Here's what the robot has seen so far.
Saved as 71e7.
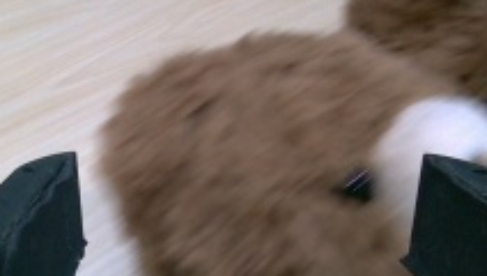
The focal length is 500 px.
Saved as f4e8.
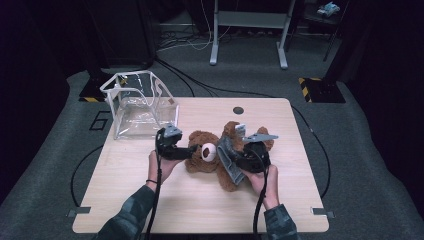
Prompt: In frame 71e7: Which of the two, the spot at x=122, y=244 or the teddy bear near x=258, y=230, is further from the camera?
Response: The spot at x=122, y=244

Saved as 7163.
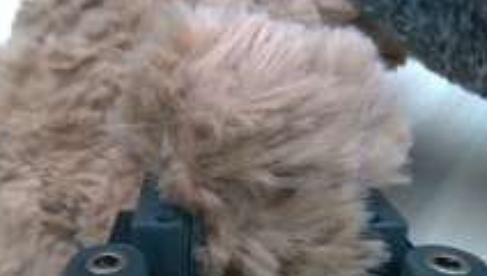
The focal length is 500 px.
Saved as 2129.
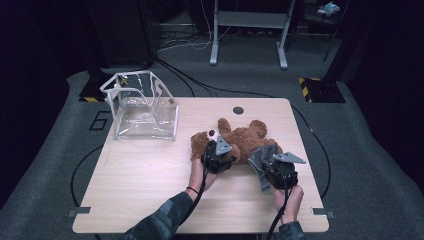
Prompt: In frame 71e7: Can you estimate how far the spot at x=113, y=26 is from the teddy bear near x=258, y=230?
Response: 8.9 inches

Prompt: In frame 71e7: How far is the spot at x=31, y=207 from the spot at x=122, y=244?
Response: 6.1 inches

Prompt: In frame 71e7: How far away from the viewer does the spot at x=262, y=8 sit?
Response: 13.8 inches

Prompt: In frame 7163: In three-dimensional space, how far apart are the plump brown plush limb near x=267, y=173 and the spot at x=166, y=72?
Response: 1.0 inches

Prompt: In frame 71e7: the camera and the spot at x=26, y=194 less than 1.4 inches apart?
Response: No

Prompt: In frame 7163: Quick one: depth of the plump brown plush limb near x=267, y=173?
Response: 3.2 inches

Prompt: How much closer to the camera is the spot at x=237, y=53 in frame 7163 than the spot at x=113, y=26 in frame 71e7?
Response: 9.1 inches

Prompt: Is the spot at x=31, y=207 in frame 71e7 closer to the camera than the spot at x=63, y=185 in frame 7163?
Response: Yes

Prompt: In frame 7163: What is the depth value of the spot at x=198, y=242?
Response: 3.2 inches

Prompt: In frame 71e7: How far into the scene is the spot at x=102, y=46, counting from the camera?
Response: 12.2 inches

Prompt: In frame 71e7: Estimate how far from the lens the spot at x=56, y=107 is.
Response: 10.8 inches

